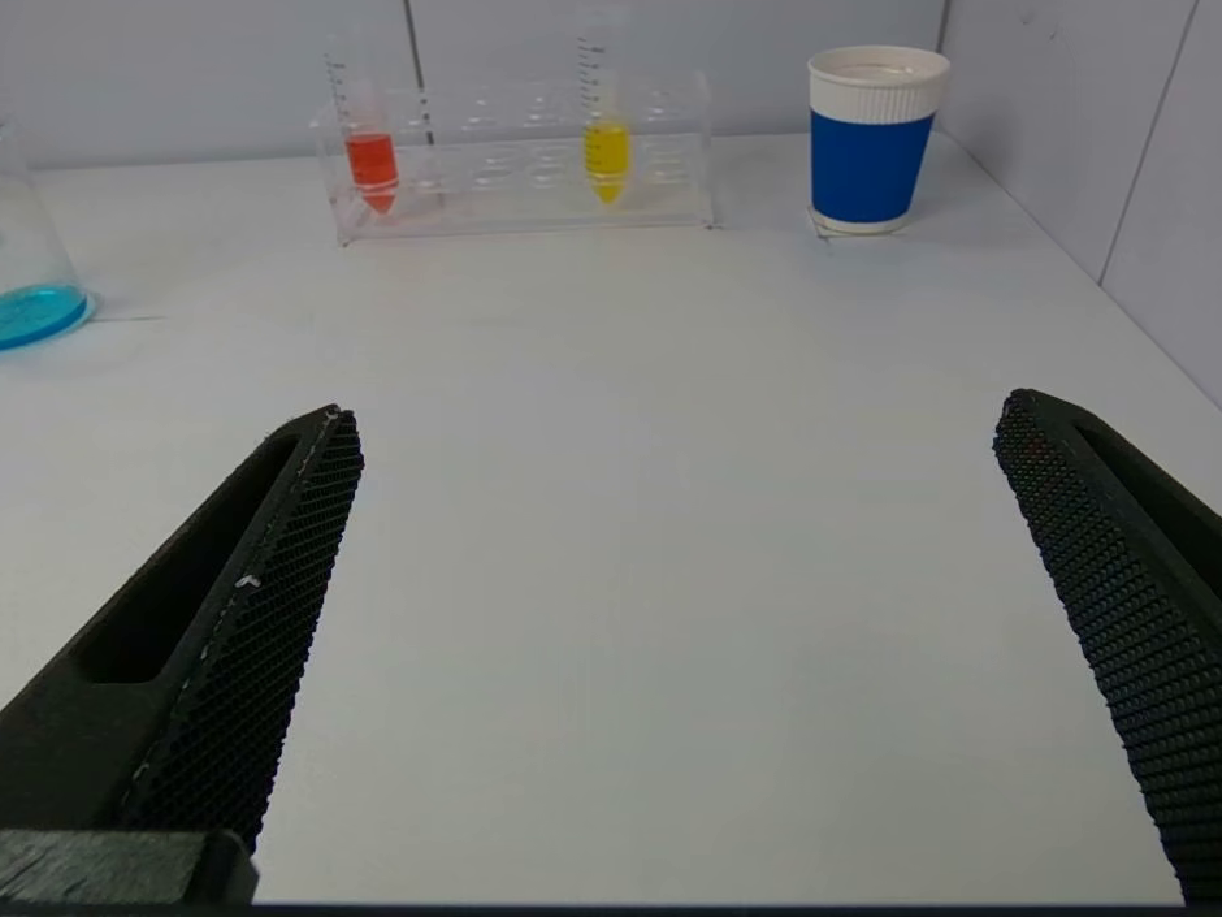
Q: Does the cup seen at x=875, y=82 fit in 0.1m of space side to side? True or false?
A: True.
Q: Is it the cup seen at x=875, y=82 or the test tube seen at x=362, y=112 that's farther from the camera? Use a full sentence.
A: In terms of distance to the camera, between the cup seen at x=875, y=82 and the test tube seen at x=362, y=112 the larger belongs to the test tube.
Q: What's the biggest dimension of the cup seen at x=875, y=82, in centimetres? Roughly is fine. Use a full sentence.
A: The true length of the cup seen at x=875, y=82, not its pixel size, is 11cm.
